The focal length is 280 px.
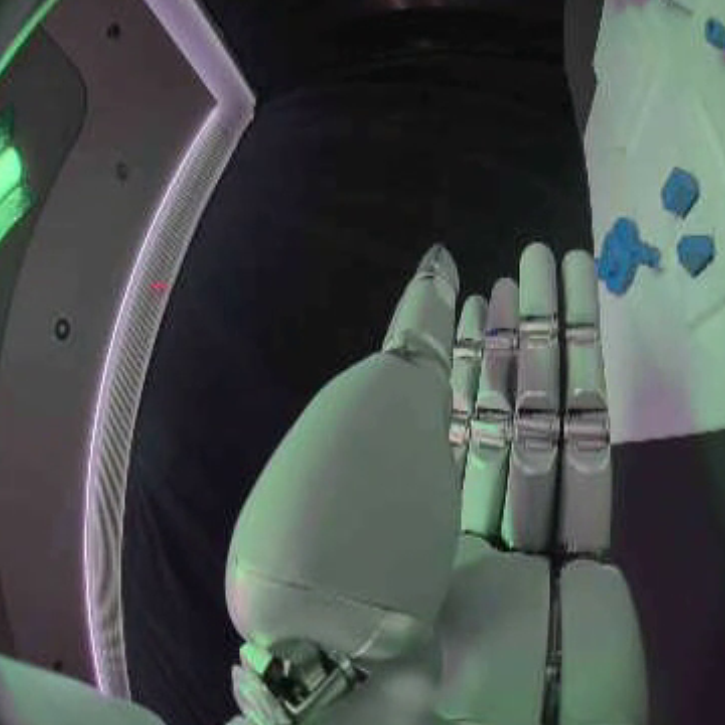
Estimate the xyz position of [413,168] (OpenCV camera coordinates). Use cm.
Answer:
(15.6, -51.6, 79.9)

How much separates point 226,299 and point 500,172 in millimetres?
1075

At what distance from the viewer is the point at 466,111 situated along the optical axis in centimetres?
77.1

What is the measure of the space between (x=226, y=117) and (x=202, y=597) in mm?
2072

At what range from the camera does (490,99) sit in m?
0.743

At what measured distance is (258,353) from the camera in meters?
0.901

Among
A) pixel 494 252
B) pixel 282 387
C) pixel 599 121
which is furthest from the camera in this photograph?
pixel 282 387

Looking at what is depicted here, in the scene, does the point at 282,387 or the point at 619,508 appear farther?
the point at 282,387

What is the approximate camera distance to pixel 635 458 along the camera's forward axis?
5.08 inches

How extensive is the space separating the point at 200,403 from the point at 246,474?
0.358 m

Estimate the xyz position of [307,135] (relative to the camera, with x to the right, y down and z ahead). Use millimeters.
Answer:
(-285, -846, 1109)

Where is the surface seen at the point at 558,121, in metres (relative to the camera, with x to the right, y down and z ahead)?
(0.634, -0.667, 0.618)

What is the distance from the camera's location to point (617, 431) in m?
0.165

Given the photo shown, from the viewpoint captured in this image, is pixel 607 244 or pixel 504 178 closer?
pixel 607 244

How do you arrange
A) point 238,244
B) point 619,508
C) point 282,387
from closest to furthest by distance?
point 619,508 < point 282,387 < point 238,244

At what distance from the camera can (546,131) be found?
62.7cm

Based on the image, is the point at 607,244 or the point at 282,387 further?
the point at 282,387

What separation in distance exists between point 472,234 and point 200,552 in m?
1.261

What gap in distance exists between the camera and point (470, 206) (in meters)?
0.684

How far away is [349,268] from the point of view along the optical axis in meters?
0.811

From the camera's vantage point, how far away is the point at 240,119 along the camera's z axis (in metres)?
1.462

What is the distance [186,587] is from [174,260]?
4.316 ft

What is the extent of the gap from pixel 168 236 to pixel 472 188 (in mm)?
1584
